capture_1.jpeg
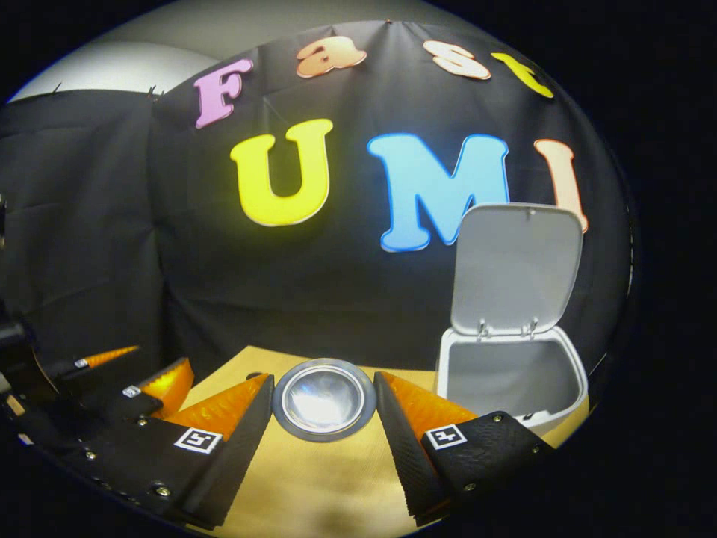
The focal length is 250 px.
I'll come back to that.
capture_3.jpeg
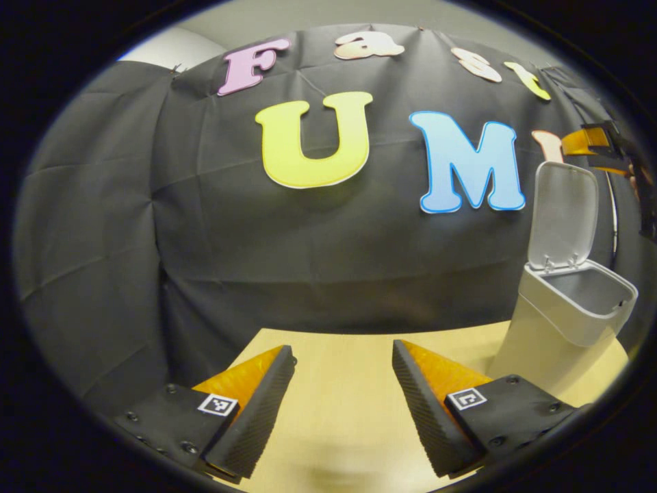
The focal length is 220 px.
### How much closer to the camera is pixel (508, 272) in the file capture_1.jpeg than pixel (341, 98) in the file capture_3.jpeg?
26.4 cm.

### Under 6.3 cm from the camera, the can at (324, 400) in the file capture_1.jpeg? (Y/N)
N.

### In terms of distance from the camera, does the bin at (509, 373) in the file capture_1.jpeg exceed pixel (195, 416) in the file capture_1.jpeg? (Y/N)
Y.

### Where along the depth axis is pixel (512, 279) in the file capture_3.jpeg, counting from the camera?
55.0 cm.

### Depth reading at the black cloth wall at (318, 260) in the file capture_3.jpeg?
61.5 cm.

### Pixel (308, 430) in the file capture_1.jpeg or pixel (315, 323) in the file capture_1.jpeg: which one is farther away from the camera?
Pixel (315, 323) in the file capture_1.jpeg.

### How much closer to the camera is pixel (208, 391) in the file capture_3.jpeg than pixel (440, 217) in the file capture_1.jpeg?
42.3 cm.

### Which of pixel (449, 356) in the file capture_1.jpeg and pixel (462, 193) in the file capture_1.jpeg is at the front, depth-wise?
Pixel (449, 356) in the file capture_1.jpeg.

